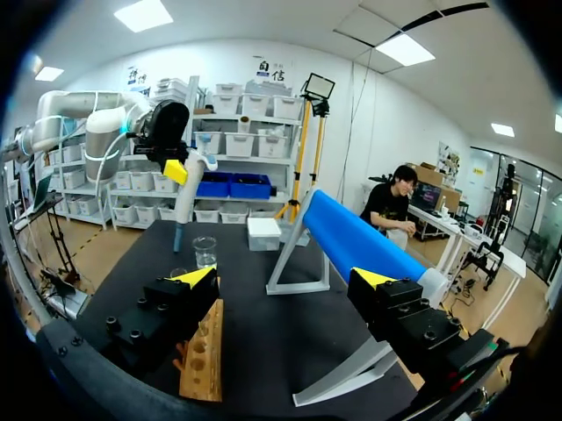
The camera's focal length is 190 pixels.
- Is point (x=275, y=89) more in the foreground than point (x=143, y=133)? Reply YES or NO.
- NO.
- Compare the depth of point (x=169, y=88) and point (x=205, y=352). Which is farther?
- Point (x=169, y=88).
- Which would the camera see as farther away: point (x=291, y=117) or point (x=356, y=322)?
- Point (x=291, y=117).
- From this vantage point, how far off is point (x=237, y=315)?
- 0.340 meters.
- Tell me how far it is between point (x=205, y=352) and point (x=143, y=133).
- 0.379 meters.
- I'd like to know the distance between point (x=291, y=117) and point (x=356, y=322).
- 1.822 meters.
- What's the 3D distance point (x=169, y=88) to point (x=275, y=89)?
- 1.301 meters.
